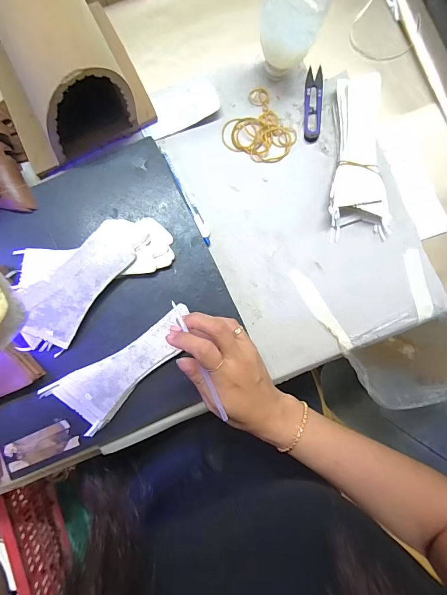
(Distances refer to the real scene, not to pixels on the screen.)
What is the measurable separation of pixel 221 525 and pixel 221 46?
1.717 ft

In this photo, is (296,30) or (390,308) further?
(390,308)

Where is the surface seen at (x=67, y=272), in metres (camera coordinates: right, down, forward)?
(-0.172, -0.027, 0.356)

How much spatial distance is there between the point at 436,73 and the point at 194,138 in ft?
1.094

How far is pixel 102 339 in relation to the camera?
0.377 metres

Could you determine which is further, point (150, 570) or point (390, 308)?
point (390, 308)

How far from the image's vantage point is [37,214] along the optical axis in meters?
0.382

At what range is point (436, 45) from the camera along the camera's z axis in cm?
46.3

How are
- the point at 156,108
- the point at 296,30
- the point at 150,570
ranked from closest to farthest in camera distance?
1. the point at 150,570
2. the point at 296,30
3. the point at 156,108

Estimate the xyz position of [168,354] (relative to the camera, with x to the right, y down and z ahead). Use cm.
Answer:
(-6.2, 6.2, 37.2)

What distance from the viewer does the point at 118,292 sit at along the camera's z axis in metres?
0.382

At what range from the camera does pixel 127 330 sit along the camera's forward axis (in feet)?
1.249

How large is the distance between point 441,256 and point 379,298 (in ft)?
0.310

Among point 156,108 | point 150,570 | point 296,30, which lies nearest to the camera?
point 150,570

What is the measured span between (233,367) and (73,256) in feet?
0.685

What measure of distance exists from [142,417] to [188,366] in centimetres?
13.4

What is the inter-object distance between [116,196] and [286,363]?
284 mm

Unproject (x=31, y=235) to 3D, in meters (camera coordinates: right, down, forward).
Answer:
(-0.230, -0.074, 0.384)

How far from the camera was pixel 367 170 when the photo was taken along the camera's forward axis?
0.413 meters

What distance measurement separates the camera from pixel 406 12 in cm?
46.2

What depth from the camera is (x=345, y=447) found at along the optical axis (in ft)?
1.136

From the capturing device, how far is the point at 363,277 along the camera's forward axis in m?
0.431
